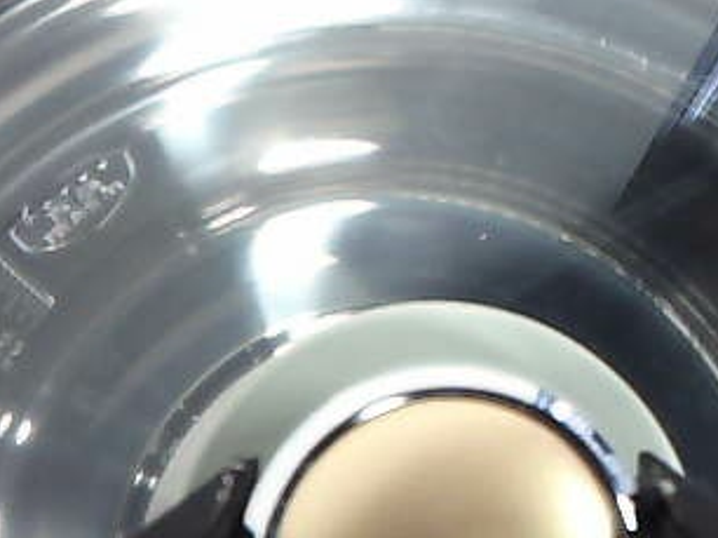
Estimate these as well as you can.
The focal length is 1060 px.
Does point <576, 125> sit beyond the 10 centimetres mark from the camera? Return a boolean.
true

From point <639, 426>, how far is point <219, 222>?
8.5 centimetres

camera to point <639, 426> distance pls
12.8 centimetres

What depth would a depth sensor at the camera report for point <95, 167>?
17.7 centimetres

Estimate, in the real 3D scene, the distance from point <36, 269> to point <95, 167>.
1.9 centimetres

checking depth order, point <498, 447> or point <219, 222> nearer the camera?
point <498, 447>

Quick one: depth of point <36, 269>?
17.9 centimetres

how far away is point <498, 447> from point <576, 125>
8.9 centimetres

